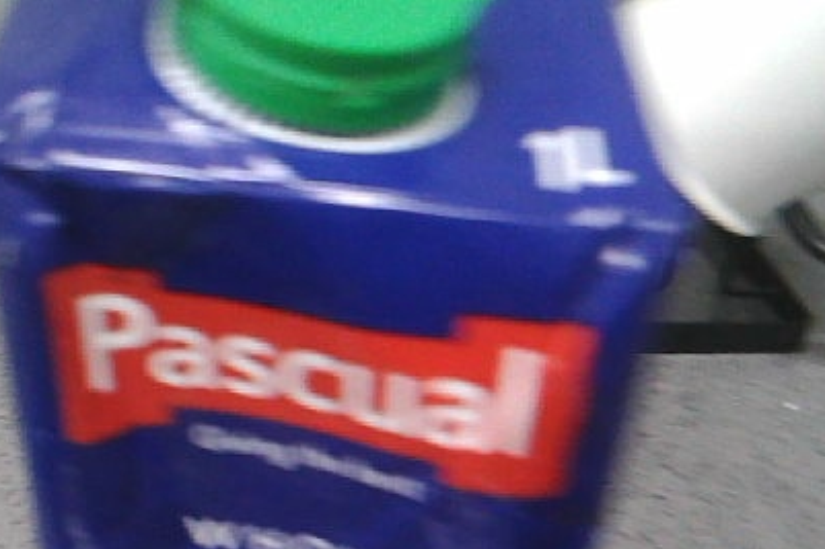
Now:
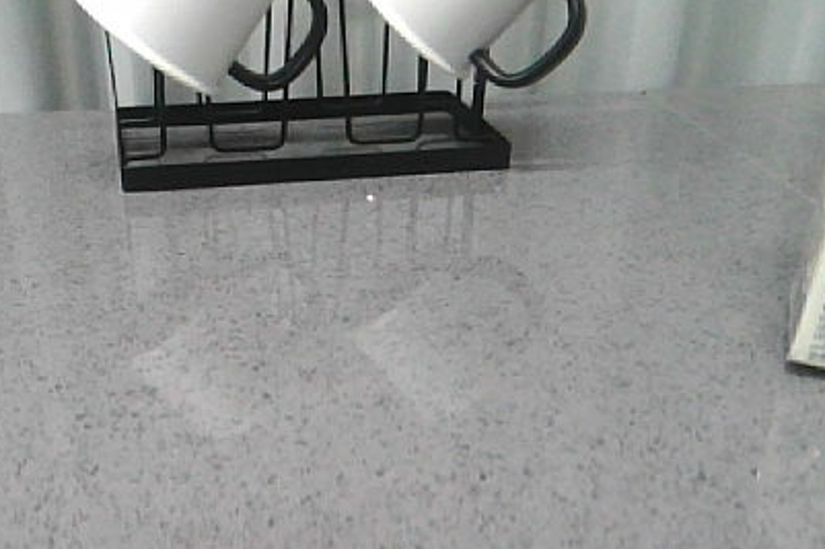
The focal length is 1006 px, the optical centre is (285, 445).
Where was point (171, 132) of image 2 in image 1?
hidden
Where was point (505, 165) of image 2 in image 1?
[795, 345]
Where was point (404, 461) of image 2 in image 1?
out of view
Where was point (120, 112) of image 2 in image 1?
hidden
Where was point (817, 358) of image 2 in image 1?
out of view
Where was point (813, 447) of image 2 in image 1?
out of view
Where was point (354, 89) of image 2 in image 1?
hidden
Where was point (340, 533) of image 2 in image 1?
out of view
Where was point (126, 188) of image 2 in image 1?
hidden
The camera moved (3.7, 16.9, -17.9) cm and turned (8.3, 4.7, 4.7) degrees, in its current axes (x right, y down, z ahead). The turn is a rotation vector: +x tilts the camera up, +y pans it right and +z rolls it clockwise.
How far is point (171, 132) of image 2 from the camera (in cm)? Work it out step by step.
Same point in image 1: hidden, so can't triangulate
Estimated depth ≈ 63.4 cm
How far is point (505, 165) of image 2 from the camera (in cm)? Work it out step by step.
Same point in image 1: (795, 345)
Lens distortion: small
Without the rotation = (795, 345) rotated by (-8.3, -4.7, -4.7) degrees = (689, 456)
Parallax in y = 456 − 165 = 291 px
Pixels from centre = 456 − 445 = 11 px
Depth = (focal length × move down − pixels from centre × move ahead) ÷ parallax = (1006 × 16.9 − 11 × (-17.9)) ÷ 291 = (17001.4 − (-196.9)) ÷ 291 = 17198.3 ÷ 291 = 59.1 cm
